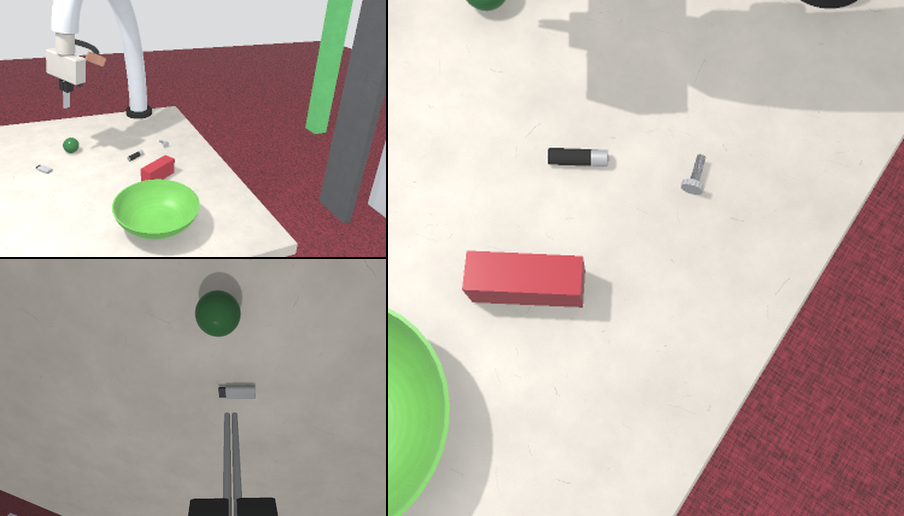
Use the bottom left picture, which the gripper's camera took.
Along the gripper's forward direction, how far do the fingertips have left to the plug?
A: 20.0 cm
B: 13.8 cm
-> B: 13.8 cm
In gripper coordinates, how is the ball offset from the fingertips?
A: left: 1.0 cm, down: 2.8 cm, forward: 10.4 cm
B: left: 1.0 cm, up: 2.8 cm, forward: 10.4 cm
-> B: left: 1.0 cm, up: 2.8 cm, forward: 10.4 cm
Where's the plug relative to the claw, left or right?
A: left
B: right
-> B: right
